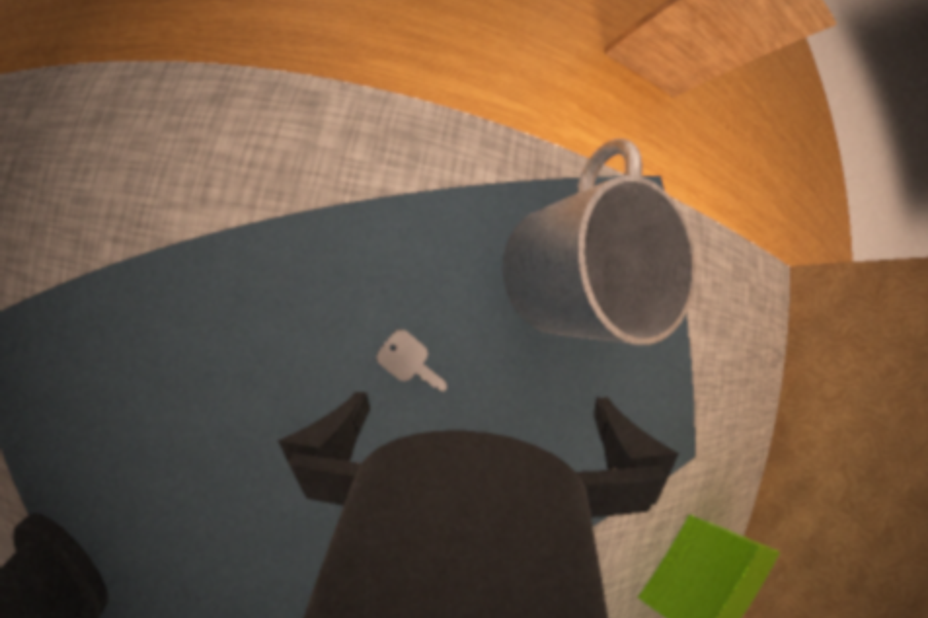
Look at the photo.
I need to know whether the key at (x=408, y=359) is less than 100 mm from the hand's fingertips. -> yes
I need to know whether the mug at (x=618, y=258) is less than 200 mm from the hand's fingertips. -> yes
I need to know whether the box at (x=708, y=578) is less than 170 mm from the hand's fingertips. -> no
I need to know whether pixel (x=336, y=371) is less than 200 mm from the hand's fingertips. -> yes
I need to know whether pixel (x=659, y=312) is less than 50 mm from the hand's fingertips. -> no
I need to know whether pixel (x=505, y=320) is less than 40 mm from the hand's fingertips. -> no
